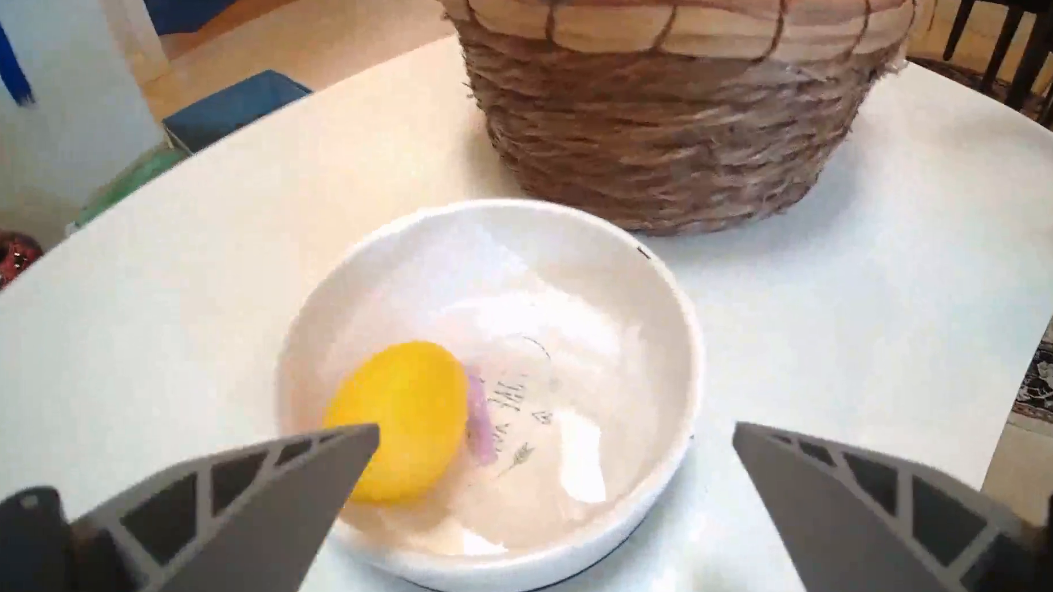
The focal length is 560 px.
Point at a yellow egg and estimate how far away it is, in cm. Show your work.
Position in the image: (410, 391)
Opposite edges: (377, 353), (428, 488)
Apparent span = √((428 − 377)² + (488 − 353)²) = 144 px
Real span ≈ 4.4 cm
Distance from the camera = focal length × real span / apparent span = 560 × 4.4 / 144 = 17.1 cm
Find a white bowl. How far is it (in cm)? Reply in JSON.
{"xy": [578, 332], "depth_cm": 22.1}
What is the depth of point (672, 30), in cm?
18.7
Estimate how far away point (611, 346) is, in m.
0.211
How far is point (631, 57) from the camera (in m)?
0.200
